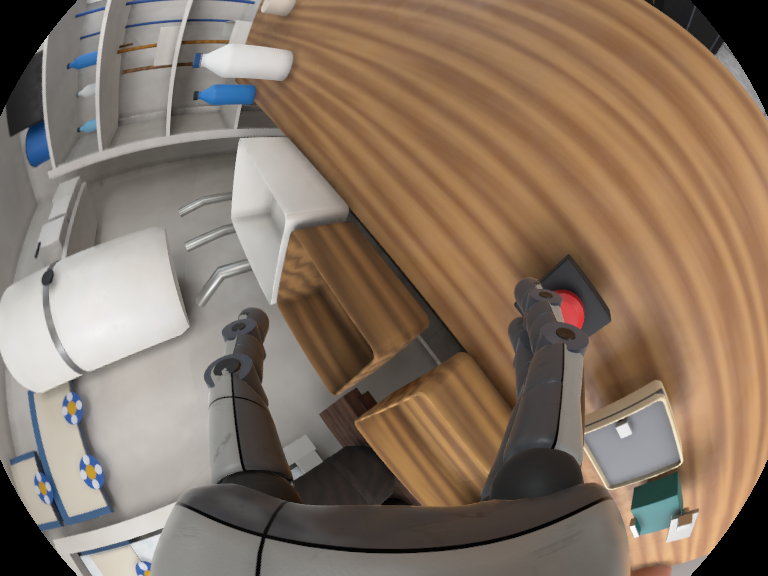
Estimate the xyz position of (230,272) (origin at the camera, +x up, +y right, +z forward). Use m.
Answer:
(0.053, -0.530, 0.764)

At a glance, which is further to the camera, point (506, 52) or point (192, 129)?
point (192, 129)

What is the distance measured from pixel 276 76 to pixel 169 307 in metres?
0.84

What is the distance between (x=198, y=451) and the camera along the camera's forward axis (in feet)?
2.15

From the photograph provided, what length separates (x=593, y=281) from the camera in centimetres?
24.5

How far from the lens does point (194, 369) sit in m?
0.84

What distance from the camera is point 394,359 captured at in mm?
1348

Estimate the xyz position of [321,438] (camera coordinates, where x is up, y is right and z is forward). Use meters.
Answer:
(-0.645, -0.268, 0.933)

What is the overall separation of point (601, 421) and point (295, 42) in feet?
3.62

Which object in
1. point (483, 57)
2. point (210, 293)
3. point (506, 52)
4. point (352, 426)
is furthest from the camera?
point (210, 293)

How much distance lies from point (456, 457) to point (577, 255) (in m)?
0.52

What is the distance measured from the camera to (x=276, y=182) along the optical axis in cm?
46.1

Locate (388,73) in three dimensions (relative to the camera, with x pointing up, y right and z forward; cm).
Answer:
(39.2, 0.8, 34.7)

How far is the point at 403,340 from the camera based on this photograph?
0.40m

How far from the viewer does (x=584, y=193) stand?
224 millimetres

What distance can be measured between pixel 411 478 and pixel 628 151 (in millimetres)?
733

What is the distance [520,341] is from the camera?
0.344 ft

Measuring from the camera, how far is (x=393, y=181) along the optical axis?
1.394ft

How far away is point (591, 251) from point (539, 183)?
109 mm

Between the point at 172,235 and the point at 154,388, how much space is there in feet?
2.98

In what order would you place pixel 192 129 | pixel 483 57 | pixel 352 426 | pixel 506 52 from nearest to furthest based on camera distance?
1. pixel 506 52
2. pixel 483 57
3. pixel 352 426
4. pixel 192 129

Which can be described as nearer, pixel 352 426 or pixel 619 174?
pixel 619 174

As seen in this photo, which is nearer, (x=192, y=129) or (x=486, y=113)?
(x=486, y=113)
